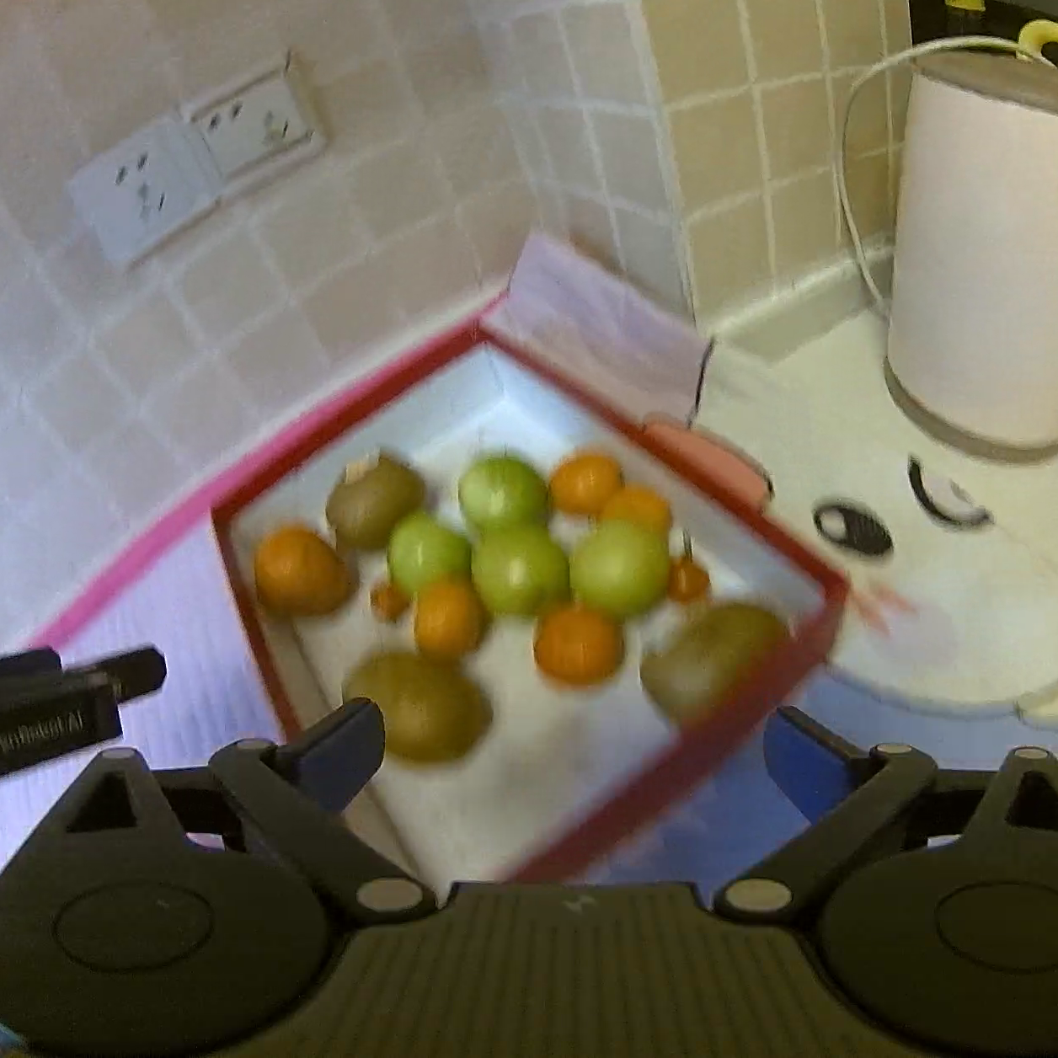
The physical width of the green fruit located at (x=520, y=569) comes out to 1.9 in.
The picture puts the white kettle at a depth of 8.1 in.
